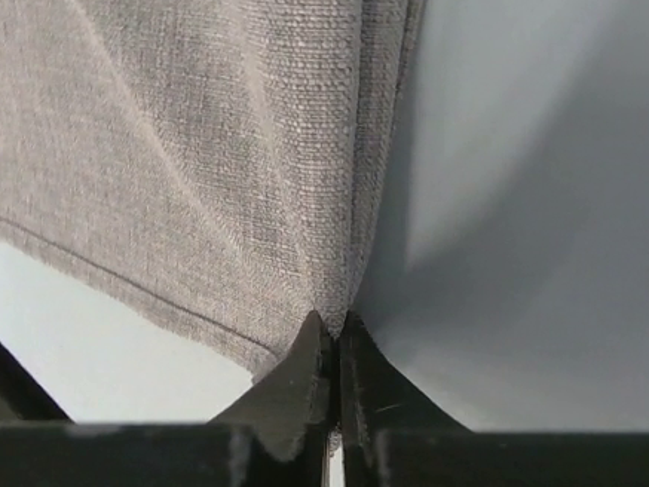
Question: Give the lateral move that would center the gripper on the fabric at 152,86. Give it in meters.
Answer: Left 0.051 meters.

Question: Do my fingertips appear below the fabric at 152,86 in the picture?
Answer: Yes.

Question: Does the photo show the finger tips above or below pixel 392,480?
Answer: Above.

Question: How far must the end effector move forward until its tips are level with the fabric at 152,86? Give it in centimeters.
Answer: 5.2 centimeters.

